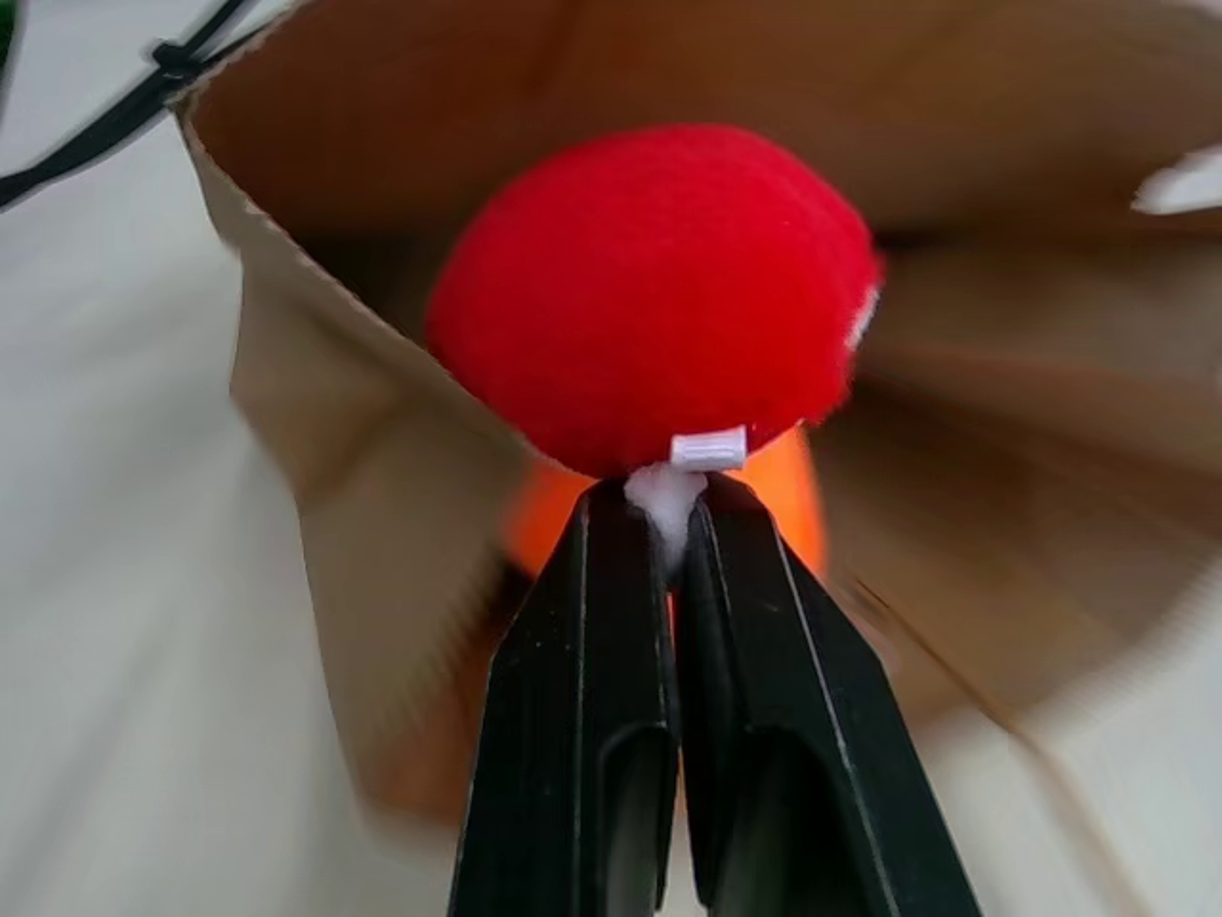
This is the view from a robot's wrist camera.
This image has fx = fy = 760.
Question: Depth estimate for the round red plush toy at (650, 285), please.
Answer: 0.083 metres

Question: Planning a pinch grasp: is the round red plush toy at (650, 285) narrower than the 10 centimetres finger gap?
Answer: Yes

